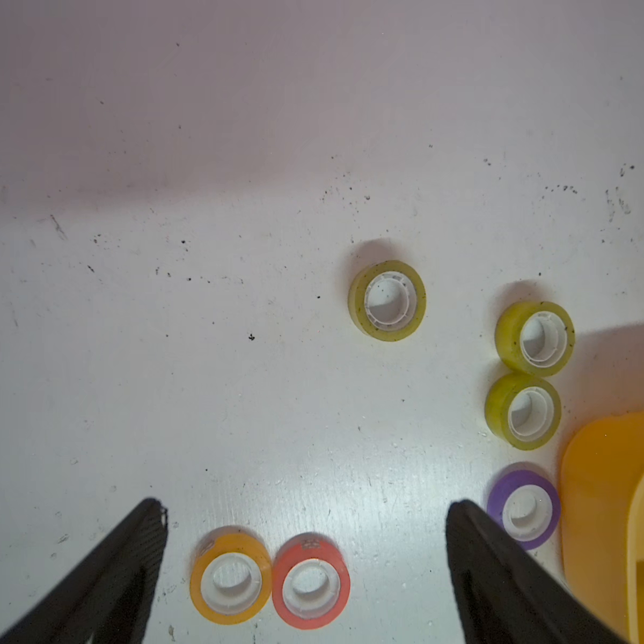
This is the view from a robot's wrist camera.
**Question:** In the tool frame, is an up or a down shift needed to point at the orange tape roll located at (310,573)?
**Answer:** down

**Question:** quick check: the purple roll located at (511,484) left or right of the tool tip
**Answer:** right

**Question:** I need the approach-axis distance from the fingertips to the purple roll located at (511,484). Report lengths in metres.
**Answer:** 0.118m

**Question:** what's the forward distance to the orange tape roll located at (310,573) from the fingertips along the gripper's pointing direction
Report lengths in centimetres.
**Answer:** 8.7cm

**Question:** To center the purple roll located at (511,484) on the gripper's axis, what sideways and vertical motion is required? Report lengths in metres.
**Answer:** right: 0.151m and down: 0.130m

